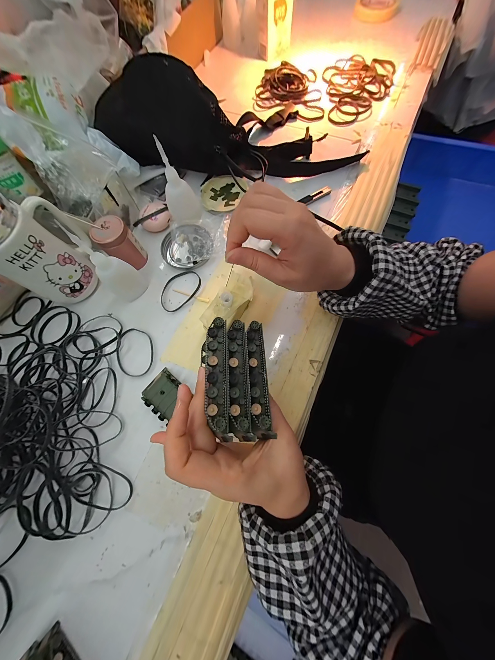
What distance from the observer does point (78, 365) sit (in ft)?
0.92

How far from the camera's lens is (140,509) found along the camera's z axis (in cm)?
23.0

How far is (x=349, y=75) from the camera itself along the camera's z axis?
1.398 feet

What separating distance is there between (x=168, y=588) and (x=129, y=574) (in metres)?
0.04

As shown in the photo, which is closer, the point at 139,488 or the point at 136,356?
the point at 139,488

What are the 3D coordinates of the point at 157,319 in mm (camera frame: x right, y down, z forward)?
(-128, -15, 296)

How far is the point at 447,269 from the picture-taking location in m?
0.25

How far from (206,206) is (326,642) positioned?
532mm

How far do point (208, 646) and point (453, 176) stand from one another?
0.94m

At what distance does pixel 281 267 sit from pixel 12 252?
275 mm

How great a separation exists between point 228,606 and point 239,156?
22.32 inches

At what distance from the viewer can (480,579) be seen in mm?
232

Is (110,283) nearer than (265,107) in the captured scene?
Yes

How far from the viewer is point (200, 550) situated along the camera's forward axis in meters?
0.21

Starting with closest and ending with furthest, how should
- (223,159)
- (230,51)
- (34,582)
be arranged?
(34,582), (223,159), (230,51)

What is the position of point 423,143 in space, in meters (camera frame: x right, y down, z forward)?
(0.422, -0.448, 0.502)

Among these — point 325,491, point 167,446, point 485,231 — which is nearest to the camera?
point 167,446

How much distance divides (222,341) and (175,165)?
0.38 metres

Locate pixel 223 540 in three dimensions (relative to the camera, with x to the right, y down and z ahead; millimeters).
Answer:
(-24, 212, 211)

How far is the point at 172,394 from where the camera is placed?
10.06 inches

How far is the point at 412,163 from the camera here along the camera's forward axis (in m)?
0.53

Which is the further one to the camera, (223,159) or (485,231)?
(485,231)

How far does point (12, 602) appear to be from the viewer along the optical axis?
0.698 feet
